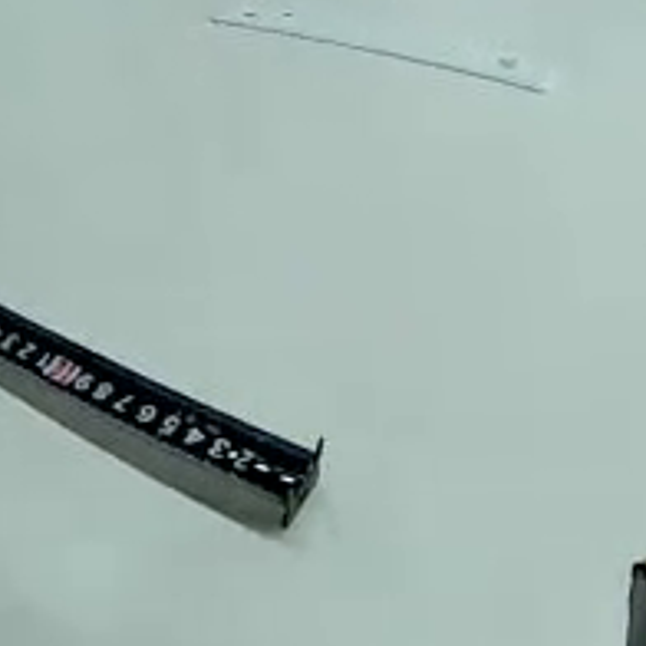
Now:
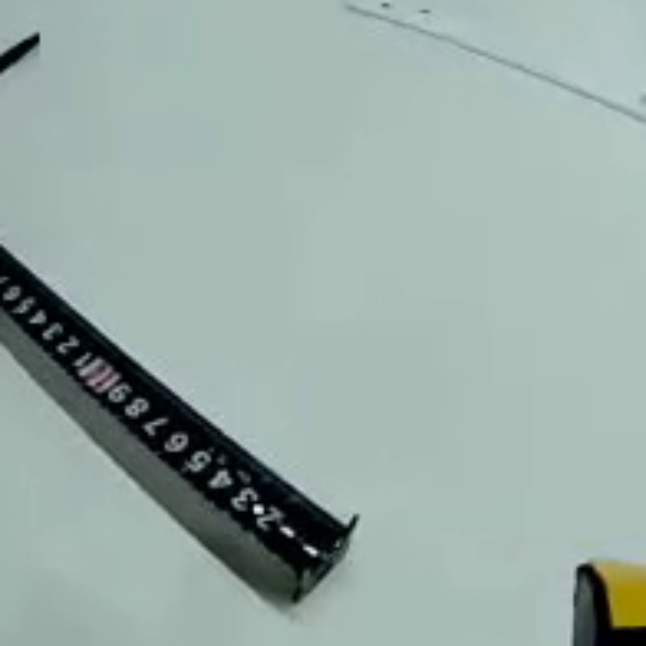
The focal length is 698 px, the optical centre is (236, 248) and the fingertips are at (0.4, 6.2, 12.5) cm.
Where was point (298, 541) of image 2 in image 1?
[275, 474]
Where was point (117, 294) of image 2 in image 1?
[58, 301]
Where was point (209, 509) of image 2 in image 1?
[189, 462]
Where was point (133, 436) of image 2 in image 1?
[106, 416]
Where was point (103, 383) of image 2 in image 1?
[68, 377]
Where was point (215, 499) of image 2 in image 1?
[194, 453]
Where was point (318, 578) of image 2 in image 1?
[300, 502]
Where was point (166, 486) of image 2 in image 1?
[142, 451]
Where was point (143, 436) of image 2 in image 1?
[115, 414]
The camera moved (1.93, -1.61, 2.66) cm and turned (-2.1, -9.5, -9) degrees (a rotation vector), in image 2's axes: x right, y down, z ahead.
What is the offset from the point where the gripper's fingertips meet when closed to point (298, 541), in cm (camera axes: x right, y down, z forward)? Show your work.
Same point in image 1: (275, 474)
Lens distortion: too large to triangulate
Depth by eye ≈ 18.7 cm
Right of the camera ≈ 1.8 cm
Down from the camera ≈ 8.4 cm
Offset = (right, down, depth) - fingertips = (1.8, 8.4, 18.7) - (0.4, 6.2, 12.5) = (1.4, 2.2, 6.2) cm
Between the fingers? no
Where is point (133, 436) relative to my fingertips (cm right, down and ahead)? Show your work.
Same point in image 1: (106, 416)
Lens distortion: small
With the camera's turn undone = (106, 416) rotated by (2.1, 9.5, 9) degrees = (201, 373)
Disparity in x = 201 - 133 = 68 px
Pixels from centre = 201 - 236 = -35 px
Depth = (focal length · move right - pixels from centre · move ahead) / disparity = (698 · 1.93 - (-35) · 2.66) / 68 = (1347.14 - (-93.1)) / 68 = 1440.24 / 68 = 21.2 cm
Right of the camera ≈ -3.2 cm
Down from the camera ≈ 5.9 cm
Offset = (right, down, depth) - fingertips = (-3.2, 5.9, 21.2) - (0.4, 6.2, 12.5) = (-3.6, -0.3, 8.7) cm
Between the fingers? no
